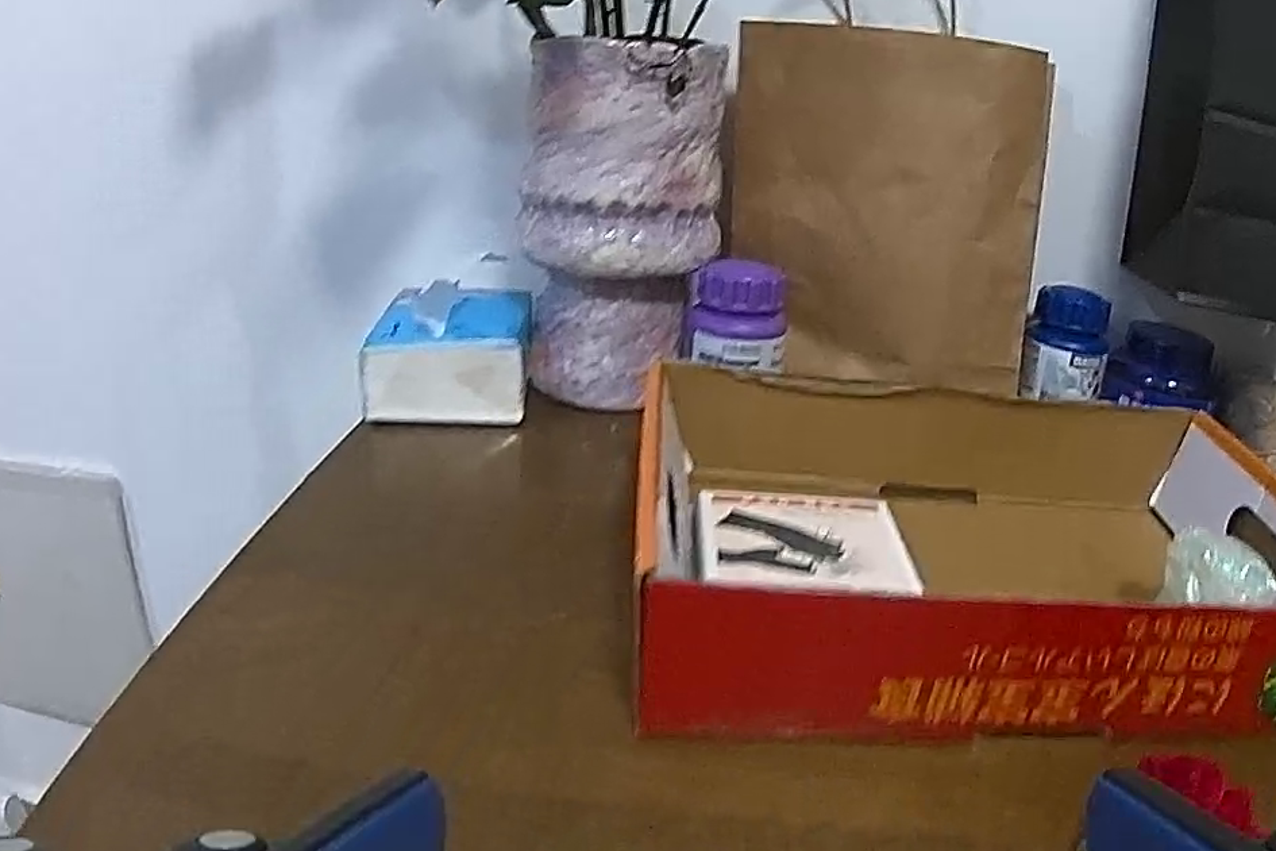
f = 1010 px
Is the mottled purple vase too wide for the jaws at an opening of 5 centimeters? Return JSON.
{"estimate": true}
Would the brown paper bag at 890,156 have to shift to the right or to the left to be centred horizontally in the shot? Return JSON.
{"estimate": "left"}
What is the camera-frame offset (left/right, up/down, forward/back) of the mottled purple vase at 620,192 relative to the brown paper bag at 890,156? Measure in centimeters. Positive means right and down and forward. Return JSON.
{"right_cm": -16.6, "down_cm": 3.8, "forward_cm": -3.8}
